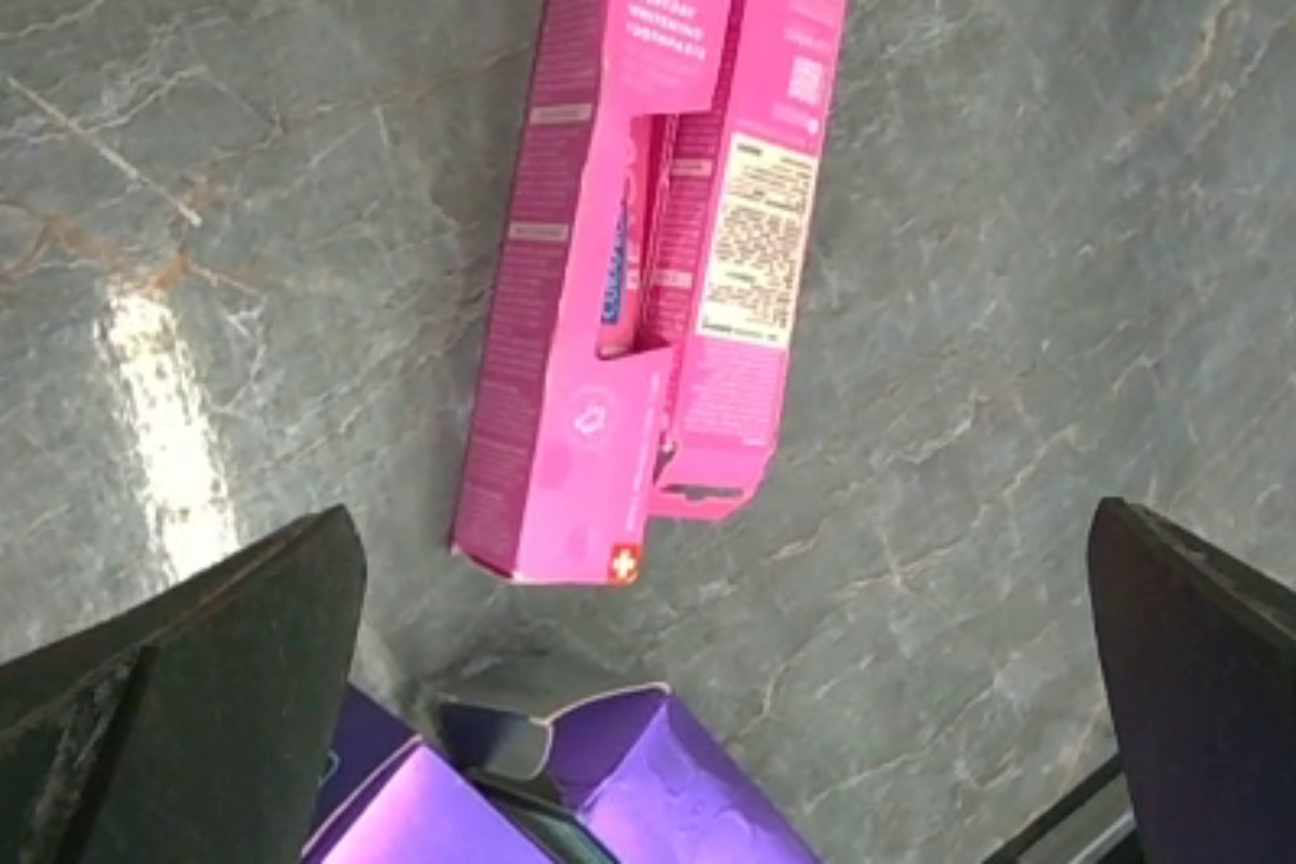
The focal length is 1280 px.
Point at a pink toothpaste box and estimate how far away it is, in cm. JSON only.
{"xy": [742, 164], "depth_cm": 33.8}
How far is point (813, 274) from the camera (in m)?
0.406
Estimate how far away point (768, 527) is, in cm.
40.6
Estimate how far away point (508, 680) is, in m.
0.325
